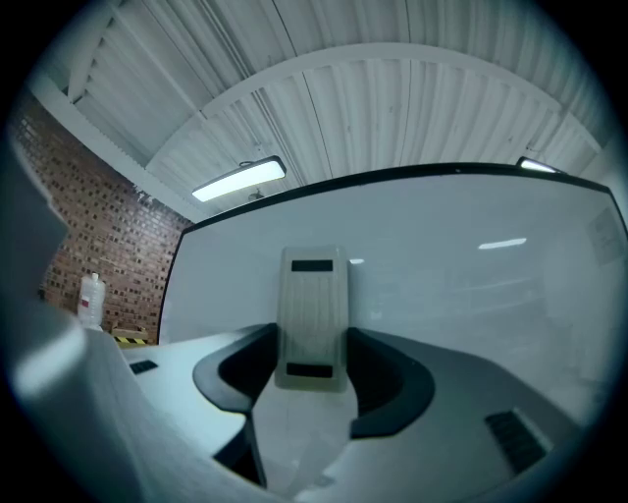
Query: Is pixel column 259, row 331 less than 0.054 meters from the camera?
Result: no
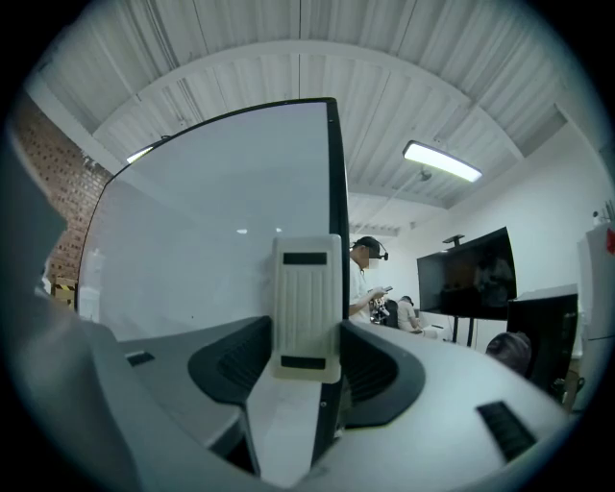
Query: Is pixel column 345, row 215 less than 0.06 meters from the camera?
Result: no
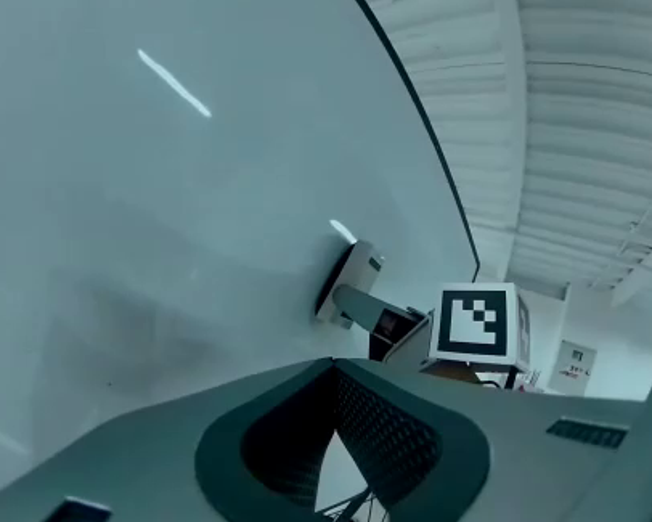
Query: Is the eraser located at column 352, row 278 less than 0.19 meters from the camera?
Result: no
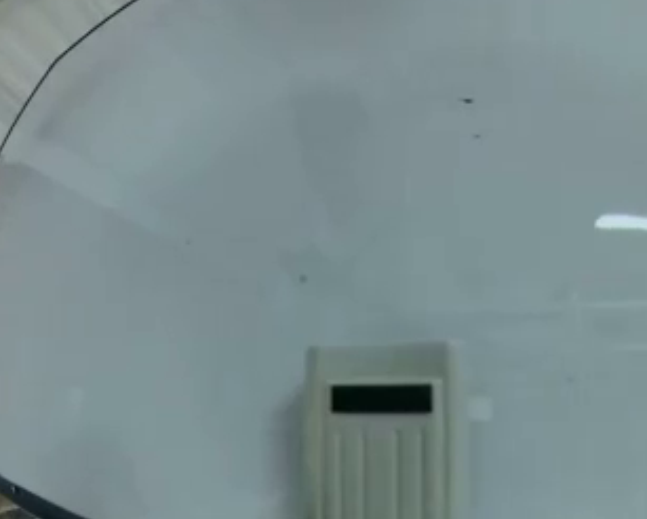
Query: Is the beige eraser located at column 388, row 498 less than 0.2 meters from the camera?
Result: yes
